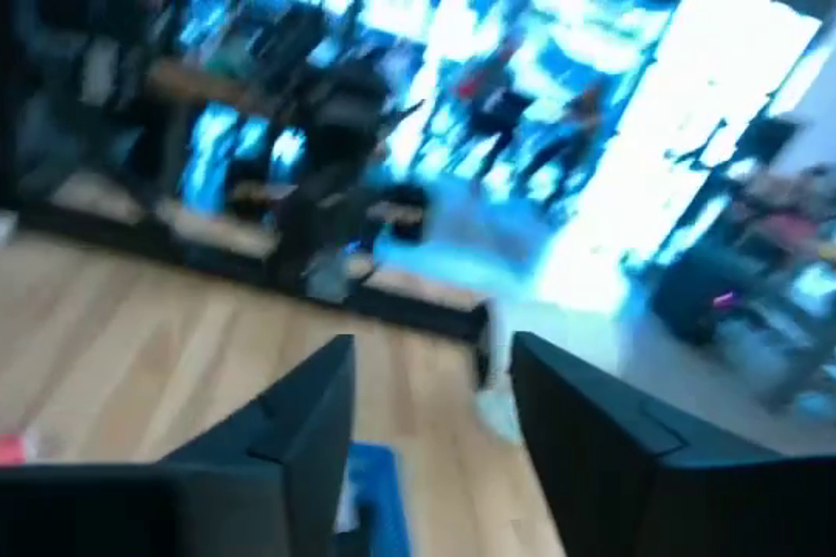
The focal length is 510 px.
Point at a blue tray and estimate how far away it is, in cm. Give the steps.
Pixel: (375, 477)
Edge pixels: (362, 502), (401, 496)
Apparent size = √((401 - 362)² + (502 - 496)²) = 39 px
True size ≈ 3.4 cm
Distance = focal length · true size / apparent size = 510 · 3.4 / 39 = 44.5 cm
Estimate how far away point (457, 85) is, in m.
3.664
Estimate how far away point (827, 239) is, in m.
2.916
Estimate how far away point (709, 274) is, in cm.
296.6
